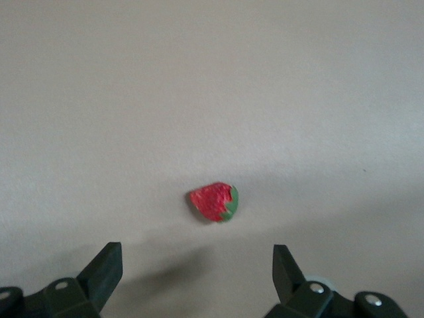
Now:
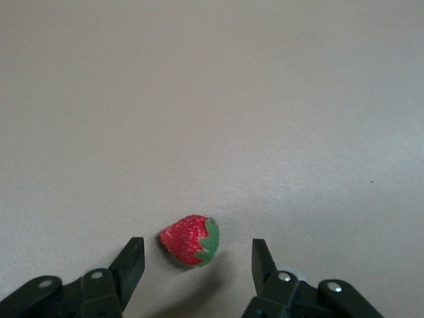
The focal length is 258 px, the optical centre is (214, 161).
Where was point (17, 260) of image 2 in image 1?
[75, 201]
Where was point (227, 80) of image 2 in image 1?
[257, 62]
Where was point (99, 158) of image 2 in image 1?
[141, 122]
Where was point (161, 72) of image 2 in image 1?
[198, 47]
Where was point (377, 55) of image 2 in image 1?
[394, 53]
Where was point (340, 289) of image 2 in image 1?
on the gripper
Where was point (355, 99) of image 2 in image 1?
[366, 94]
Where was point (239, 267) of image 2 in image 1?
[248, 227]
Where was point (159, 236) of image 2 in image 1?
[189, 196]
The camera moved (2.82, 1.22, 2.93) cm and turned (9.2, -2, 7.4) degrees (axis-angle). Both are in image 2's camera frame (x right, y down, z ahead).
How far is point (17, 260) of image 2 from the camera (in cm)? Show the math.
Same point in image 1: (75, 201)
Lens distortion: small
With the camera's turn undone = (75, 201) rotated by (-9.2, 2, -7.4) degrees = (90, 261)
Parallax in x = 90 − 17 = 73 px
Pixels from centre = 90 − 214 = -124 px
Depth = (focal length × move right − pixels from centre × move ahead) / parallax = (258 × 2.82 − (-124) × 2.93) / 73 = (727.56 − (-363.32)) / 73 = 1090.88 / 73 = 14.9 cm
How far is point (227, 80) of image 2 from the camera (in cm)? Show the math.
Same point in image 1: (257, 62)
Lens distortion: small
With the camera's turn undone = (257, 62) rotated by (-9.2, 2, -7.4) degrees = (254, 102)
Parallax in x = 254 − 227 = 27 px
Pixels from centre = 254 − 214 = 40 px
Depth = (focal length × move right − pixels from centre × move ahead) / parallax = (258 × 2.82 − 40 × 2.93) / 27 = (727.56 − 117.2) / 27 = 610.36 / 27 = 22.6 cm
